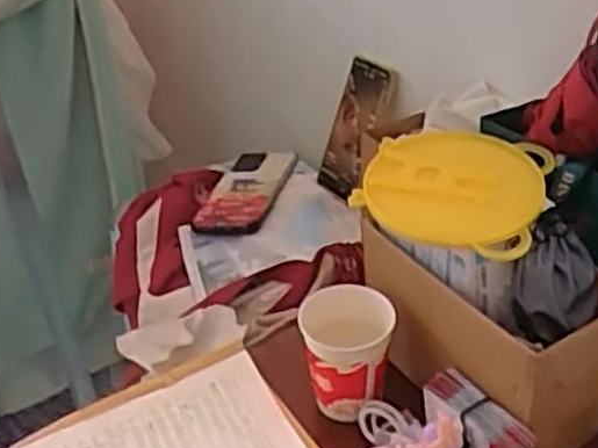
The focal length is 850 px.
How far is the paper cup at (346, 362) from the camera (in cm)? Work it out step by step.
Edges: (346, 284), (346, 423)
Real span ~ 11.0 cm
Span in pixels = 423 - 284 = 139 px
Distance = focal length * real span / span in pixels = 850 * 11.0 / 139 = 67.3 cm
